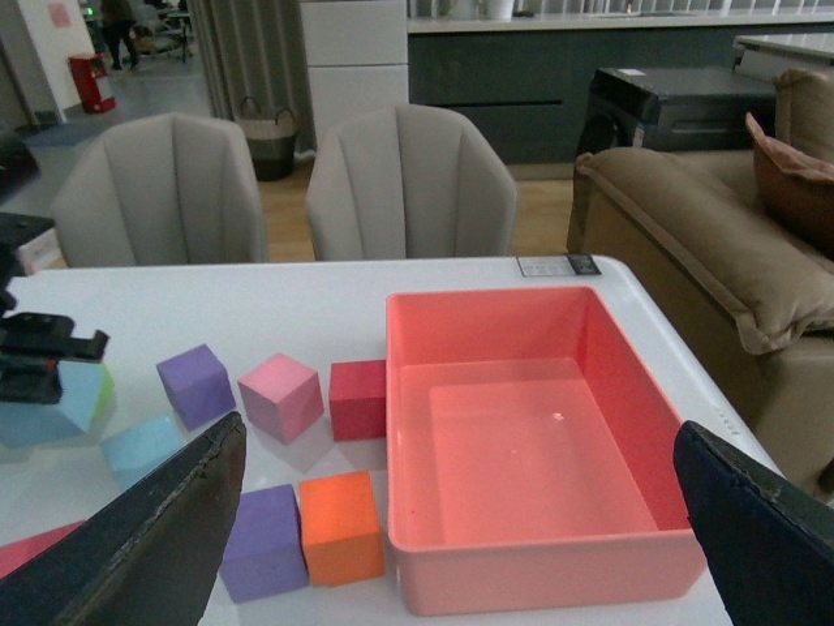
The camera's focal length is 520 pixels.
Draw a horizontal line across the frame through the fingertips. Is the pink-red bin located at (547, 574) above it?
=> no
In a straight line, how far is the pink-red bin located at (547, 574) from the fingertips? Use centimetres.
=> 32.6 centimeters
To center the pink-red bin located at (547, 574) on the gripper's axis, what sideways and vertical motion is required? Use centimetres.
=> right by 8.5 centimeters, down by 27.4 centimeters
